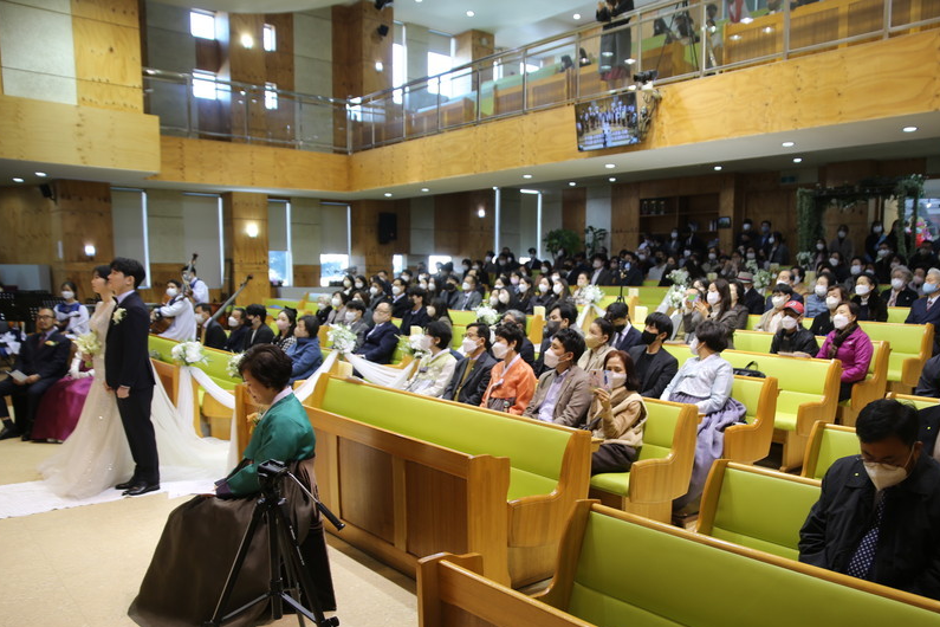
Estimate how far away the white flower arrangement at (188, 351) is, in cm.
577.7
